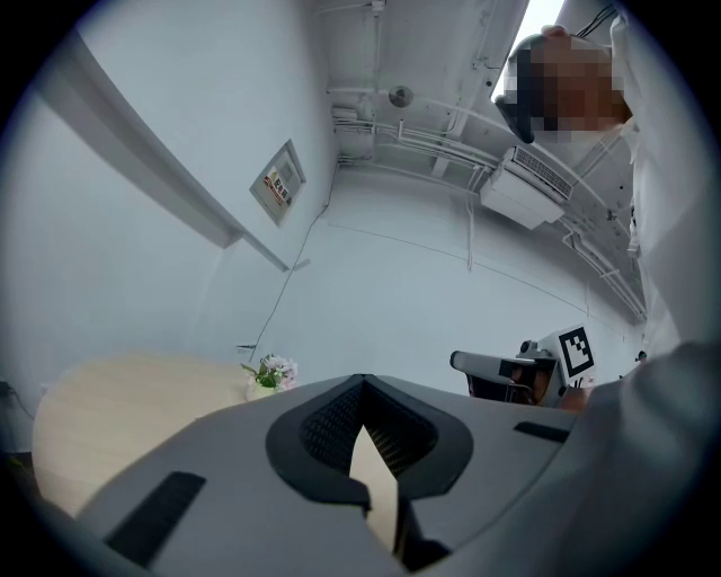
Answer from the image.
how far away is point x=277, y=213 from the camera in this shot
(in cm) 118.9 cm
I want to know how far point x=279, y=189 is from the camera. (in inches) 44.1 in
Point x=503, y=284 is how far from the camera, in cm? 166.6 cm
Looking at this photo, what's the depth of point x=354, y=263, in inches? 66.7 in
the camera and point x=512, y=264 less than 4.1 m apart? yes
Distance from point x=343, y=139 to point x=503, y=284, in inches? 99.9 in
